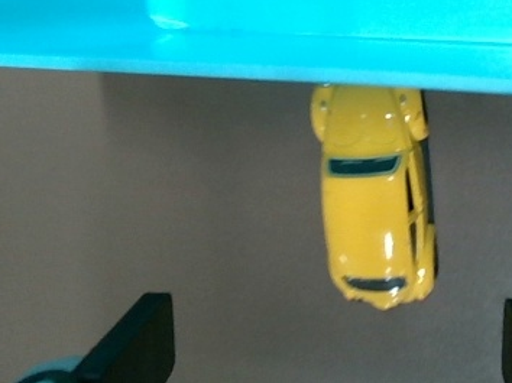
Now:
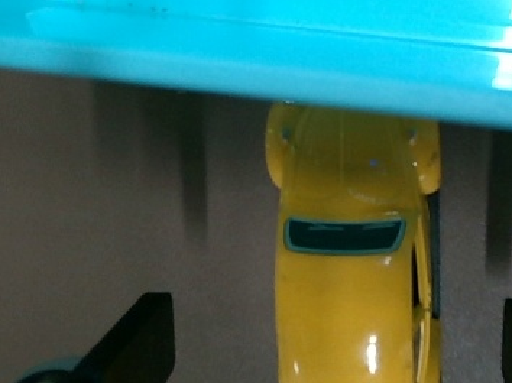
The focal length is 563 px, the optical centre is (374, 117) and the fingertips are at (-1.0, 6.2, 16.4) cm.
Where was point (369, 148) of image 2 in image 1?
[376, 109]
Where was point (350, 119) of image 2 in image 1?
[364, 94]
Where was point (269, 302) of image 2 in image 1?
[319, 212]
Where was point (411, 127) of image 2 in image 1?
[402, 94]
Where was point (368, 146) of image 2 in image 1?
[375, 109]
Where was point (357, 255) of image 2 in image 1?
[371, 177]
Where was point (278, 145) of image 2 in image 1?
[319, 112]
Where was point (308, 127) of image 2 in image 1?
[338, 99]
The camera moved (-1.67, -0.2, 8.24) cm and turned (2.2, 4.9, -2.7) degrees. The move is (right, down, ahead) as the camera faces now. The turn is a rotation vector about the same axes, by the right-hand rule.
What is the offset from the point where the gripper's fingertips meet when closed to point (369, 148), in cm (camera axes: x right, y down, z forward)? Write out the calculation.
In image 1: (376, 109)
Lens distortion: small
Corrected for the turn = (376, 109) rotated by (-2.2, -4.9, 2.7) degrees = (328, 130)
Shift in x = 328 - 369 = -41 px
Pixels from centre = 328 - 374 = -46 px
Depth = (focal length · move right - pixels from centre · move ahead) / shift = (563 · (-1.67) - (-46) · 8.24) / (-41) = (-940.21 - (-379.04)) / (-41) = -561.17 / (-41) = 13.7 cm
Right of the camera = (x - centre x) · depth / focal length = (369 - 374) · 13.7 / 563 = -0.1 cm
Down from the camera = (y - centre y) · depth / focal length = (148 - 117) · 13.7 / 563 = 0.8 cm
Offset = (right, down, depth) - fingertips = (-0.1, 0.8, 13.7) - (-1.0, 6.2, 16.4) = (0.9, -5.4, -2.7) cm
Between the fingers? no
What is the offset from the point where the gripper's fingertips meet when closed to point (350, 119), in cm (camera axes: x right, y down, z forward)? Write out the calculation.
In image 1: (364, 94)
Lens distortion: small
Corrected for the turn = (364, 94) rotated by (-2.2, -4.9, 2.7) degrees = (316, 114)
Shift in x = 316 - 350 = -34 px
Pixels from centre = 316 - 374 = -58 px
Depth = (focal length · move right - pixels from centre · move ahead) / shift = (563 · (-1.67) - (-58) · 8.24) / (-34) = (-940.21 - (-477.92)) / (-34) = -462.29 / (-34) = 13.6 cm
Right of the camera = (x - centre x) · depth / focal length = (350 - 374) · 13.6 / 563 = -0.6 cm
Down from the camera = (y - centre y) · depth / focal length = (119 - 117) · 13.6 / 563 = 0.0 cm
Offset = (right, down, depth) - fingertips = (-0.6, 0.0, 13.6) - (-1.0, 6.2, 16.4) = (0.4, -6.2, -2.8) cm
Between the fingers? no
